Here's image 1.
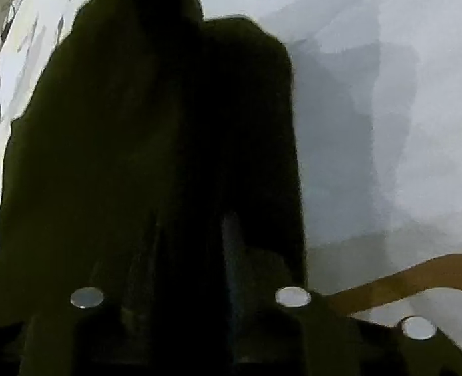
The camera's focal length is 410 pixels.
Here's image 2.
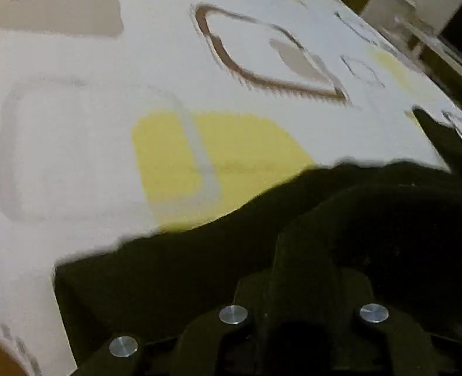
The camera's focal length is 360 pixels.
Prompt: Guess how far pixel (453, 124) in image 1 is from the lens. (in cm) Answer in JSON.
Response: {"estimate_cm": 11.1}

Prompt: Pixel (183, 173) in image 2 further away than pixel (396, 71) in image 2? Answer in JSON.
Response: {"estimate": false}

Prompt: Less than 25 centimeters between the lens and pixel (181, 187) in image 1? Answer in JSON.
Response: {"estimate": true}

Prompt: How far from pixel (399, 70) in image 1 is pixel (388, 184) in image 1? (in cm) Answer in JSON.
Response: {"estimate_cm": 3.9}

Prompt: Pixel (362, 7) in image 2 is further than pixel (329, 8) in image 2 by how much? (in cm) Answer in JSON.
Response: {"estimate_cm": 111.0}

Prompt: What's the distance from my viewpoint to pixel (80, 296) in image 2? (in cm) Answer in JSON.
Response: {"estimate_cm": 16.5}

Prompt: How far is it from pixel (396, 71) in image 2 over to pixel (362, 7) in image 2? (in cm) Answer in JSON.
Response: {"estimate_cm": 177.7}

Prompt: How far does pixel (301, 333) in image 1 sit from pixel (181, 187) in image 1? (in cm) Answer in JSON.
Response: {"estimate_cm": 5.6}

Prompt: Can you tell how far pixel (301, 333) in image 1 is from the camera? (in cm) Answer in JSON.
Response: {"estimate_cm": 6.7}

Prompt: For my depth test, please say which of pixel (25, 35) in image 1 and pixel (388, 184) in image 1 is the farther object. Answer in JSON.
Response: {"estimate": "pixel (25, 35) in image 1"}

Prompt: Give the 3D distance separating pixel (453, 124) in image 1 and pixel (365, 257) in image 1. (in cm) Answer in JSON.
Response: {"estimate_cm": 4.9}

